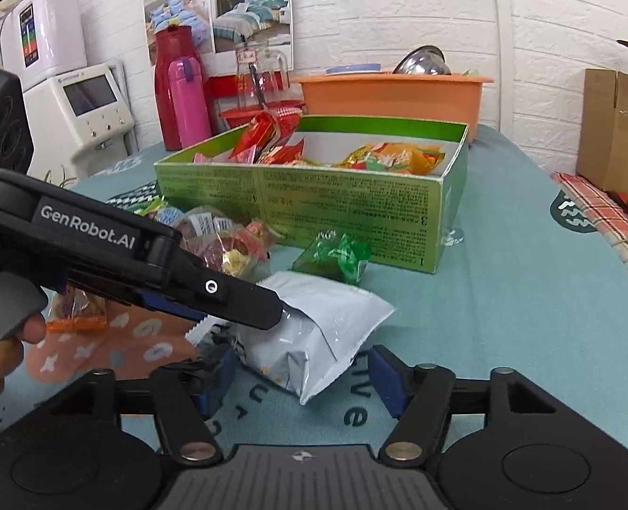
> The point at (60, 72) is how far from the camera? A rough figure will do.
I'd estimate 60 cm.
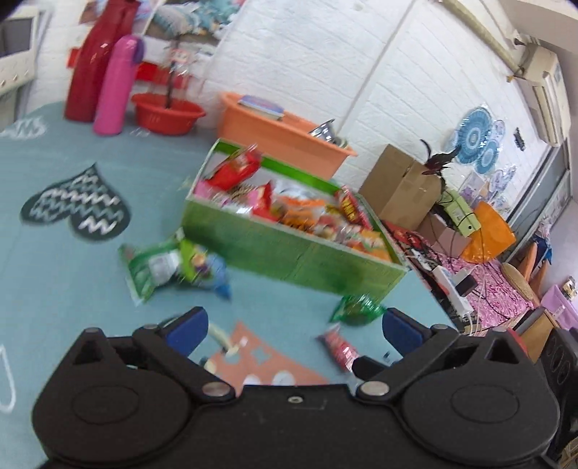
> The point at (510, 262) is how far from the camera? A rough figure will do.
I'd estimate 206 cm.
